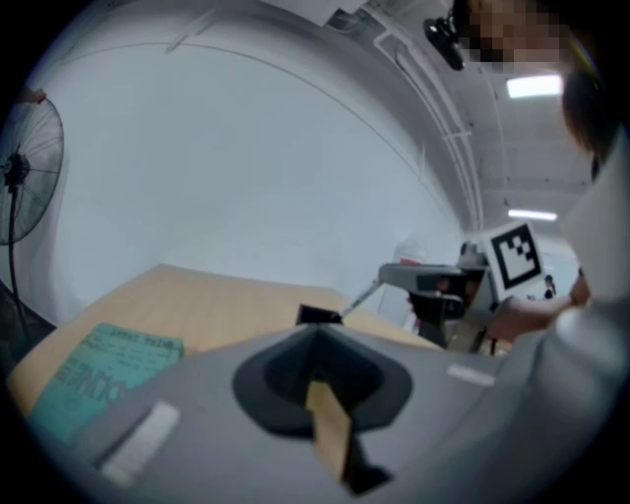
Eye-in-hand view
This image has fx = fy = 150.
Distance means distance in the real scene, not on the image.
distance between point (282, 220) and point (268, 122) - 563mm
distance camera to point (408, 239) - 1271mm
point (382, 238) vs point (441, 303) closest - point (441, 303)
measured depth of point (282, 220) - 776mm
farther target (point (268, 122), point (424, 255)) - point (424, 255)
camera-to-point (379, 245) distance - 1199mm
